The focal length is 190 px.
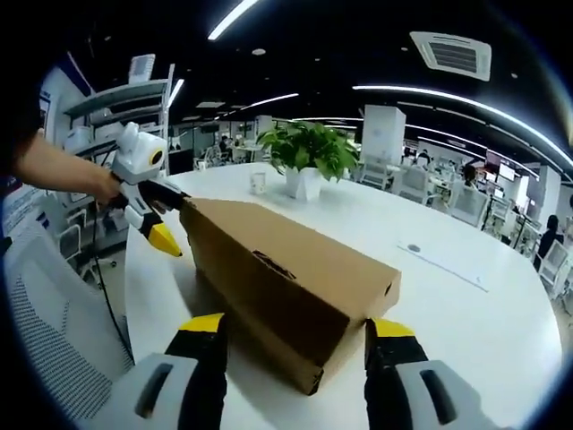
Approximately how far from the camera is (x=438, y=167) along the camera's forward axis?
440.0 centimetres

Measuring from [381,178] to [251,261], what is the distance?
131.98 inches

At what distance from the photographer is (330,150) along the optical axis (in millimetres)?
619

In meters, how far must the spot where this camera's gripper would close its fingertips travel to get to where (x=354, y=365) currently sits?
0.128

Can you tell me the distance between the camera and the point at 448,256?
1.290 feet

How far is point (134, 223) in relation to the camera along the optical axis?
0.152 m

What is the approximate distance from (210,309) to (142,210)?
0.164m

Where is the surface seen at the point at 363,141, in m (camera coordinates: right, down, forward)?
(2.058, -2.687, 5.020)

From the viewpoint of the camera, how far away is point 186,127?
509.9 cm

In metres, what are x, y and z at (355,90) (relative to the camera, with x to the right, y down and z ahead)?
(1.565, -3.605, 3.709)

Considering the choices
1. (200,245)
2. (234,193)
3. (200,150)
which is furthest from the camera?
(200,150)

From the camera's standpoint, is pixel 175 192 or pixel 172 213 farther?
pixel 172 213

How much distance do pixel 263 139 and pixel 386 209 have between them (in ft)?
1.825

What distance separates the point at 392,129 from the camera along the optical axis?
4366 mm

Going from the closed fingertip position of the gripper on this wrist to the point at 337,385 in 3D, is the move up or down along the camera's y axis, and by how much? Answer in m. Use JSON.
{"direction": "down", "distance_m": 0.113}

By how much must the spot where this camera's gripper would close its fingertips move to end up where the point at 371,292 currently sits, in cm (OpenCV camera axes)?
(3.4, -1.8, -2.5)

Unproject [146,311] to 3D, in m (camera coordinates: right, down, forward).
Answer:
(-0.229, 0.124, 0.204)

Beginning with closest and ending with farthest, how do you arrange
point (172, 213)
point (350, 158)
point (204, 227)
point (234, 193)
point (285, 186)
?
point (204, 227), point (172, 213), point (350, 158), point (234, 193), point (285, 186)

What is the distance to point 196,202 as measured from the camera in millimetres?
215

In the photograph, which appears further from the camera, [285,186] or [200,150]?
[200,150]

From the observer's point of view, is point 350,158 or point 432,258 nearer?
point 432,258

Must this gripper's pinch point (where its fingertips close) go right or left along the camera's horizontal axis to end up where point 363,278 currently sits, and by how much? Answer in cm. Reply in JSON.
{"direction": "right", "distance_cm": 3.3}

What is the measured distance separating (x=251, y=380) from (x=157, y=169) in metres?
0.309

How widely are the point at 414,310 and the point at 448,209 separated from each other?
2.126 m

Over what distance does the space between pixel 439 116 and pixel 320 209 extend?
624.6 centimetres

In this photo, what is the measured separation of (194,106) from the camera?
4.522m

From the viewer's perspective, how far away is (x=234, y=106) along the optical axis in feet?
16.858
